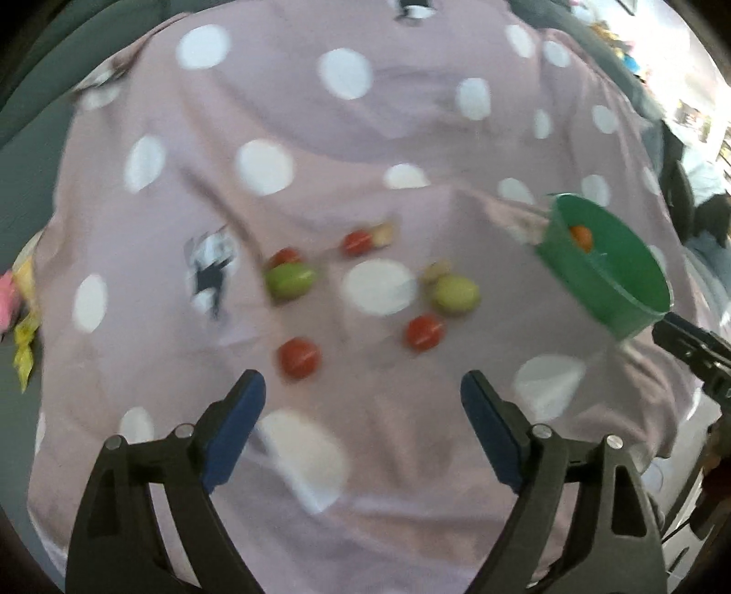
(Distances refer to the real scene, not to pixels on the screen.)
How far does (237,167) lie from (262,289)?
0.496 feet

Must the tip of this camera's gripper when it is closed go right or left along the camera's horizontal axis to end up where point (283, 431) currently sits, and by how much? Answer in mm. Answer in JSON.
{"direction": "left", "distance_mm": 51}

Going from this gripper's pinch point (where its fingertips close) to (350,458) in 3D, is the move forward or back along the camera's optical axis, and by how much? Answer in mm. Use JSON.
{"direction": "forward", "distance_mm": 25}

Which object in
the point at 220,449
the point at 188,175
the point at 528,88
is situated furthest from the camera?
the point at 528,88

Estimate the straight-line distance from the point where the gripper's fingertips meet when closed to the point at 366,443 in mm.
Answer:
68

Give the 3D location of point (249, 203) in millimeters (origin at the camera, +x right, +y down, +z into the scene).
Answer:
(-124, -102, 269)

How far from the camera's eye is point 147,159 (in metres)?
0.23

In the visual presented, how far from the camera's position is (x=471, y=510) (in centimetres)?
13.3

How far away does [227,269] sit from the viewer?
0.738ft

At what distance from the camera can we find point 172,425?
0.574ft

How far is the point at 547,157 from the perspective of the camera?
1.345ft

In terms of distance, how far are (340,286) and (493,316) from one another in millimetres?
150

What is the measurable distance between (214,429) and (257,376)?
0.112 ft

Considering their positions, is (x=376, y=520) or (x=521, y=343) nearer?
(x=376, y=520)

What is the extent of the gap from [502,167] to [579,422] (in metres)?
0.42

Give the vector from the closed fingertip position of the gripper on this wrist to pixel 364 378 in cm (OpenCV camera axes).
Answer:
(-0.1, 2.7, 8.3)

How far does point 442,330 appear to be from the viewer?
22.6cm

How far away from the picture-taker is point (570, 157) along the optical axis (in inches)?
15.38

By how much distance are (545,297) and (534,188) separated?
1.004 ft

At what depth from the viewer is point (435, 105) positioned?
0.32 meters

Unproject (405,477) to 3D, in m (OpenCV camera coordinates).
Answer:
(0.023, 0.105, 0.141)

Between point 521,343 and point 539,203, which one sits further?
point 539,203

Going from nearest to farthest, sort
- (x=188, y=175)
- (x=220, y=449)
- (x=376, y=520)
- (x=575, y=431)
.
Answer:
(x=220, y=449)
(x=376, y=520)
(x=575, y=431)
(x=188, y=175)

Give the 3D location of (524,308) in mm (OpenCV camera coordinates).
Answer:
(151, 8, 237)

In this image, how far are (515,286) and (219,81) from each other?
1.337 ft

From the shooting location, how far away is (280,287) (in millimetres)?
247

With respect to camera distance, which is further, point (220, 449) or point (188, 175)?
point (188, 175)
